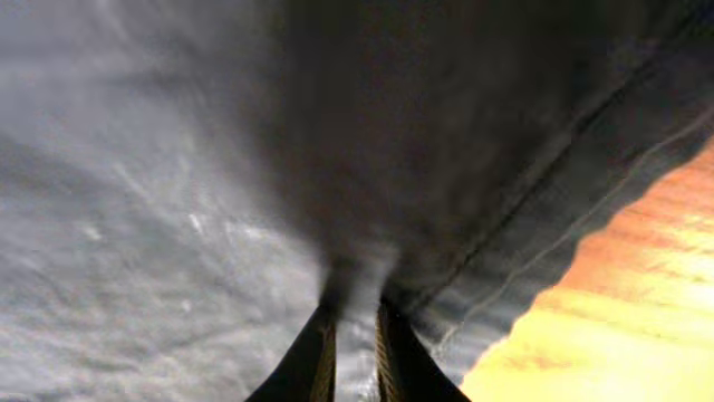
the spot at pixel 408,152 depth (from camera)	6.9 centimeters
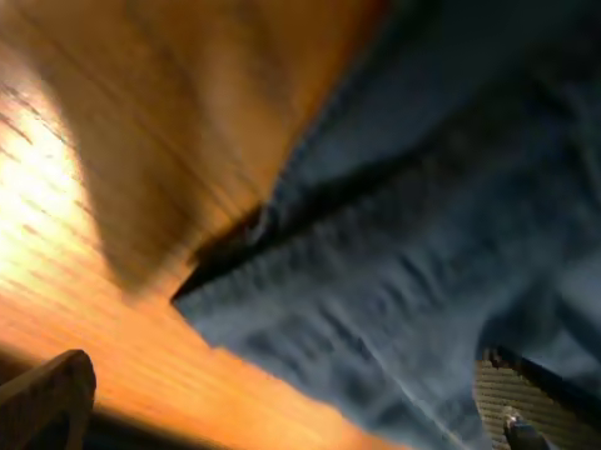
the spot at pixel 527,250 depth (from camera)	11.2 centimeters
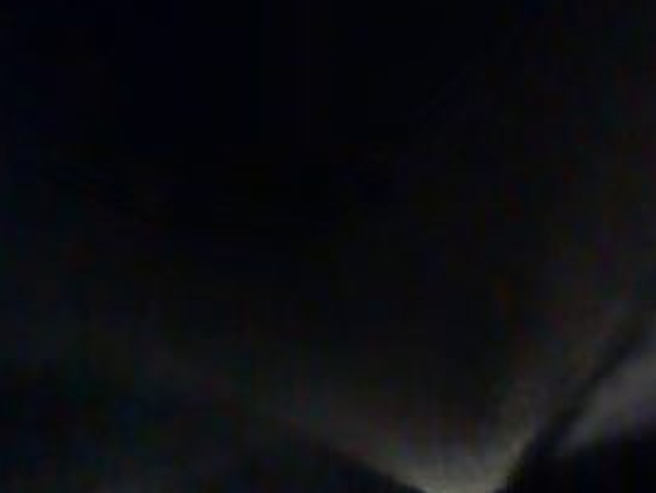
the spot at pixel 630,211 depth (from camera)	9.0 centimeters
